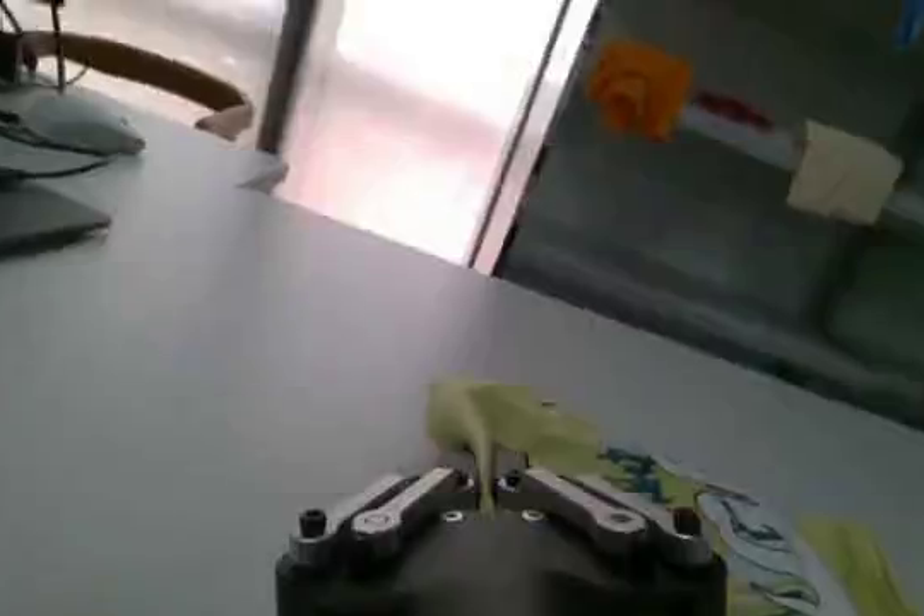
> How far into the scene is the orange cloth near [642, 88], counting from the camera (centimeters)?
It's about 105.1 centimeters away.
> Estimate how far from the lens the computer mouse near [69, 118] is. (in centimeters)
54.4 centimeters, roughly.
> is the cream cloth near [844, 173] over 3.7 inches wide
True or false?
true
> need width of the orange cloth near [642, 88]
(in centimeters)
18.6 centimeters wide.
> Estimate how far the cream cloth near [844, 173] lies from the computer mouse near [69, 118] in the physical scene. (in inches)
Somewhere around 50.6 inches.
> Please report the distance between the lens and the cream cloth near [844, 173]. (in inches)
Estimated at 43.6 inches.
